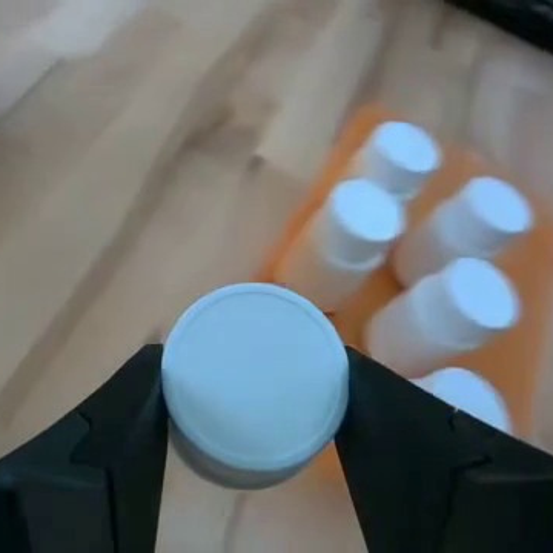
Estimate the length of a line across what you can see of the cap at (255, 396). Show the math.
True size ≈ 4.3 cm
Endpoints: (255, 283), (255, 489)
Size in the image = 489 - 283 = 206 px
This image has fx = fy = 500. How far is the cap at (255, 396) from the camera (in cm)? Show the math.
Distance = focal length × true size / size in the image = 500 × 4.3 / 206 = 10.4 cm
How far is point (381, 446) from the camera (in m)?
0.079
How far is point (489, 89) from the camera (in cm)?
46.3
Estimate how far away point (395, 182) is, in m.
0.265
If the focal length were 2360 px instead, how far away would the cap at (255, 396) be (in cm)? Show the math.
Distance = focal length × true size / size in the image = 2360 × 4.3 / 206 = 49.3 cm
